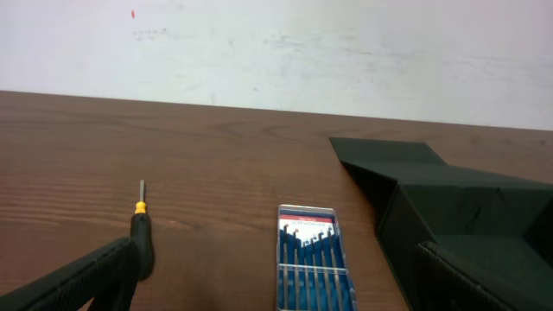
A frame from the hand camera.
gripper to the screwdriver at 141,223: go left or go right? Compared with the jaws, the screwdriver at 141,223 is off to the left.
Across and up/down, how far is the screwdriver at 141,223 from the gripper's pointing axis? To center the screwdriver at 141,223 on the tool axis, the gripper moves 5.6 in to the left and 4.7 in down.
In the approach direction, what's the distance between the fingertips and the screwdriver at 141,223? Projected onto the approach axis, the distance from the fingertips to the screwdriver at 141,223 comes to 6.2 in.
